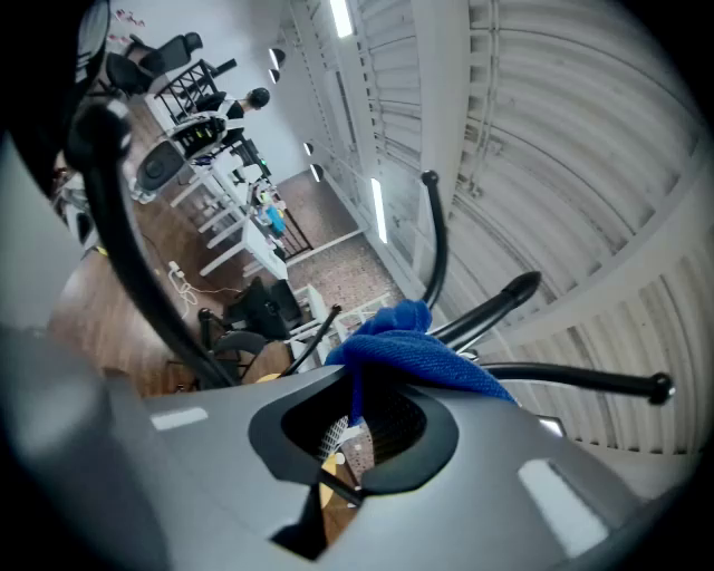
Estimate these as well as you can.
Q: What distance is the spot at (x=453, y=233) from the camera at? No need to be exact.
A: 1.9m
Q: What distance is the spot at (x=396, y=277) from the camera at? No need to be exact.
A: 3.5m
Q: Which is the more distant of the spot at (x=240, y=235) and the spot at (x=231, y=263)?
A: The spot at (x=240, y=235)
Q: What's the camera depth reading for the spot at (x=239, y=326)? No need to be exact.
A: 1.2m
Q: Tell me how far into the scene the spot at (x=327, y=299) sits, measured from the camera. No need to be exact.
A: 3.7m
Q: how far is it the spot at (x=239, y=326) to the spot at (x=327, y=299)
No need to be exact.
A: 2.5m
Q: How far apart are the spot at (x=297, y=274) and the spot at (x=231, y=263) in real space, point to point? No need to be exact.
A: 2.0m
